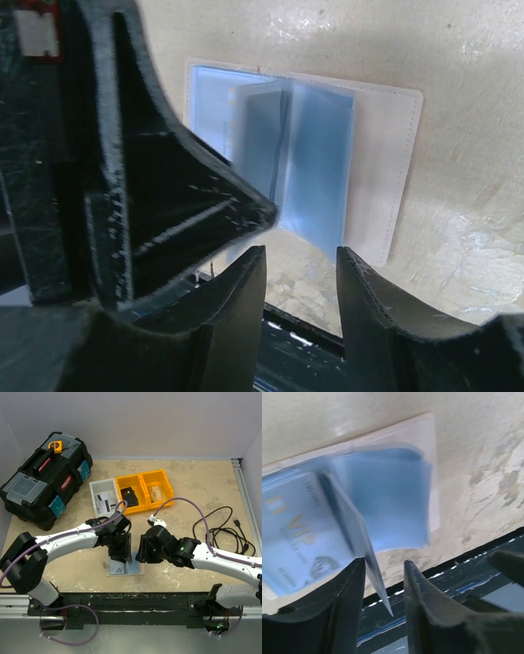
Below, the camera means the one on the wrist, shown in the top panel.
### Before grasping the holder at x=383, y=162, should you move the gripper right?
Yes

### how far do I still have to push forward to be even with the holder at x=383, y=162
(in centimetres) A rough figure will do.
Approx. 7 centimetres.

